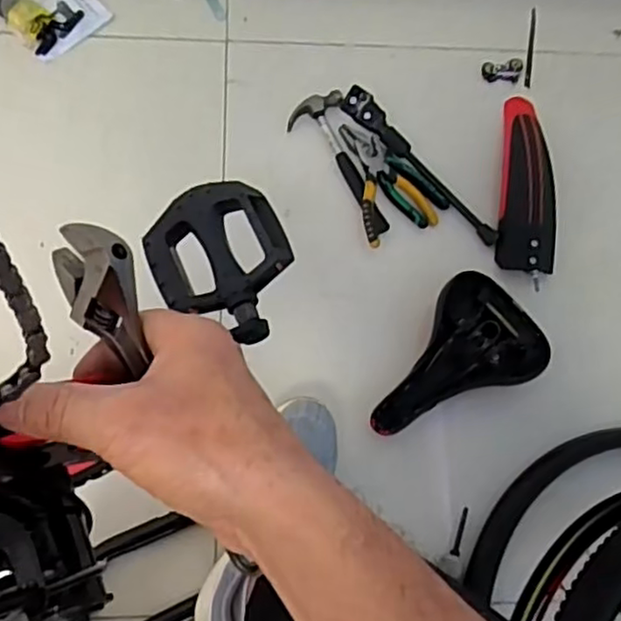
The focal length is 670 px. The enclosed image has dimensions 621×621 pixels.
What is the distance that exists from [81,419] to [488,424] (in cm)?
69.0

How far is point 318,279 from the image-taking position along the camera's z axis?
2.953ft

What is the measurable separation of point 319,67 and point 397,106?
0.128 metres

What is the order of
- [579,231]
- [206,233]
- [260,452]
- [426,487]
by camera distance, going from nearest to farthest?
[260,452] < [206,233] < [426,487] < [579,231]

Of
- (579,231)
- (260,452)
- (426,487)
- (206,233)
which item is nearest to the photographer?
(260,452)

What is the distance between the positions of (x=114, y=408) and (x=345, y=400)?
0.597 m

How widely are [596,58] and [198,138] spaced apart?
1.985ft

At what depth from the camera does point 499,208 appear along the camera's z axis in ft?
3.020

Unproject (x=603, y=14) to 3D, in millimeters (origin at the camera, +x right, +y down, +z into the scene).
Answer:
(455, -459, 1025)

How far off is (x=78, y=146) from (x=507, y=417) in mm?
701

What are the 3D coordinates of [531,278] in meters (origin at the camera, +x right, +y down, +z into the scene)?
(0.293, -0.042, 0.881)

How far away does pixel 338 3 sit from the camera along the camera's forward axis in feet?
3.299

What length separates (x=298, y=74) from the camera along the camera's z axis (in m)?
0.973

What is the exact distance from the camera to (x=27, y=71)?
37.36 inches

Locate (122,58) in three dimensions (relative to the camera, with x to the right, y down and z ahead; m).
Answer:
(-0.274, -0.367, 0.967)

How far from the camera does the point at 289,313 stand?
2.873 ft

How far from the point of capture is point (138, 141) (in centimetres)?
95.1

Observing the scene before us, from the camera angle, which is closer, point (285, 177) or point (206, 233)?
point (206, 233)

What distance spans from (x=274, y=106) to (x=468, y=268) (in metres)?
0.360

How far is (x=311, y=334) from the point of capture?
88.0cm

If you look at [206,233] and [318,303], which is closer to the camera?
[206,233]

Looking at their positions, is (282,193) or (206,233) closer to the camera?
(206,233)

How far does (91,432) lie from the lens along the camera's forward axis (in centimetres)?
26.9
